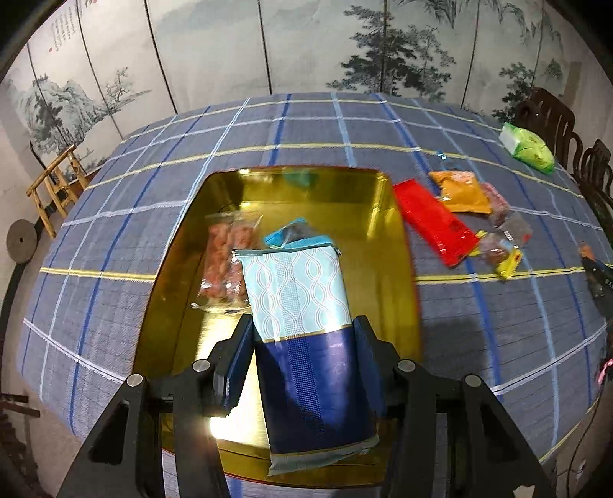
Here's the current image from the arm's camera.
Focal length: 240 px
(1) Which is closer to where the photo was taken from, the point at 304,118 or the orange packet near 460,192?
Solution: The orange packet near 460,192.
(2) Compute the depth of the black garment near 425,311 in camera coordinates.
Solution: This image doesn't seem to have a black garment in it.
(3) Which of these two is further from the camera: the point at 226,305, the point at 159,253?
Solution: The point at 159,253.
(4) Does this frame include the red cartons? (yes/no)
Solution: No.
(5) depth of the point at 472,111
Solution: ~33.2 in.
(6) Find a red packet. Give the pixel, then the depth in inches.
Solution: 435,222, 8.1 in
